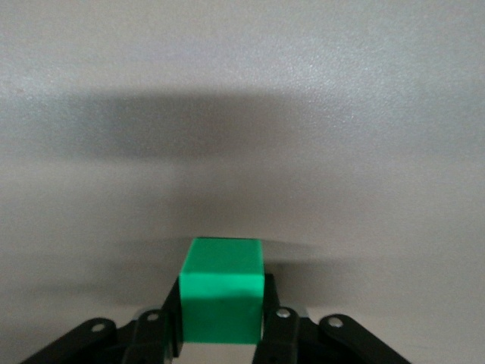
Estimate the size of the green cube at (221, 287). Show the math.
Actual size: about 4.7 cm
Endpoints: (221, 238), (221, 342)
Size in the image = 342 - 238 = 104 px
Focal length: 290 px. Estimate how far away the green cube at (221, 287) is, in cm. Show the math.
Depth = focal length * actual size / size in the image = 290 * 4.7 / 104 = 13.1 cm
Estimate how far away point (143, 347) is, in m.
0.090
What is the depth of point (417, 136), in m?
0.134
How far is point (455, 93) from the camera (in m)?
0.129
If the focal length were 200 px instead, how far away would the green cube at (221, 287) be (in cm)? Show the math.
Depth = focal length * actual size / size in the image = 200 * 4.7 / 104 = 9.0 cm
